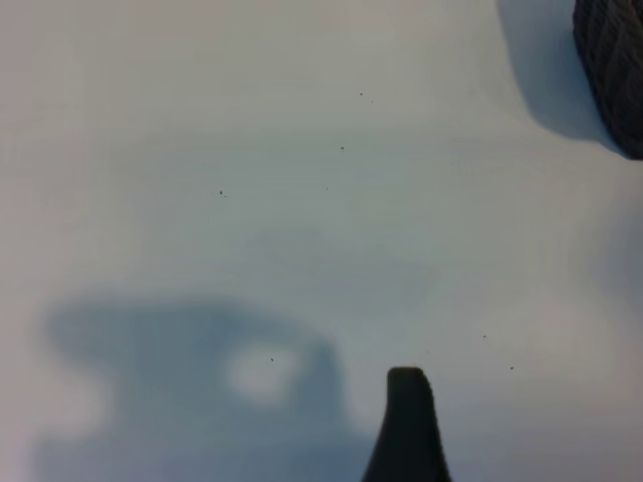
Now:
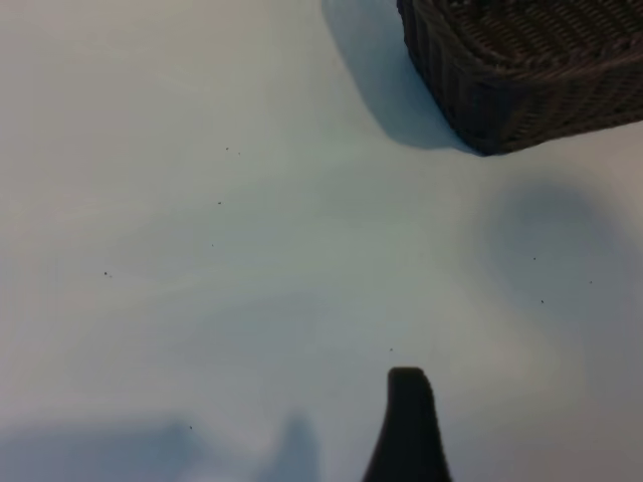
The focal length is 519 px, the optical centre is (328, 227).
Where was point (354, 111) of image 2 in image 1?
[498, 85]
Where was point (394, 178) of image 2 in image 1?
[527, 164]
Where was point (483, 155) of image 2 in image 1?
[631, 158]
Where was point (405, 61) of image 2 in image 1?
[566, 40]
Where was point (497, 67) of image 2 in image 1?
out of view
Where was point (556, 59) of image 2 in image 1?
out of view
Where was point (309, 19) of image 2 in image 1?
out of view
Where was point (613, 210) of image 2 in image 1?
out of view
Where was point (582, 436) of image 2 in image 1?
out of view
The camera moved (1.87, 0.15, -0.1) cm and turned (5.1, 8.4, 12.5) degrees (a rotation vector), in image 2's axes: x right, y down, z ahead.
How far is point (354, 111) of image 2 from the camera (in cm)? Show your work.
Same point in image 1: (498, 85)
Lens distortion: small
Without the rotation = (498, 85) rotated by (-5.1, -8.4, -12.5) degrees = (387, 114)
Parallax in x = 387 - 354 = 33 px
Pixels from centre = 387 - 328 = 59 px
Depth = (focal length * move right - pixels from centre * move ahead) / parallax = (519 * 1.87 - 59 * (-0.1)) / 33 = (970.53 - (-5.9)) / 33 = 976.43 / 33 = 29.6 cm
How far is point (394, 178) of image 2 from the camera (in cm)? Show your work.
Same point in image 1: (527, 164)
Lens distortion: small
Without the rotation = (527, 164) rotated by (-5.1, -8.4, -12.5) degrees = (431, 181)
Parallax in x = 431 - 394 = 37 px
Pixels from centre = 431 - 328 = 103 px
Depth = (focal length * move right - pixels from centre * move ahead) / parallax = (519 * 1.87 - 103 * (-0.1)) / 37 = (970.53 - (-10.3)) / 37 = 980.83 / 37 = 26.5 cm
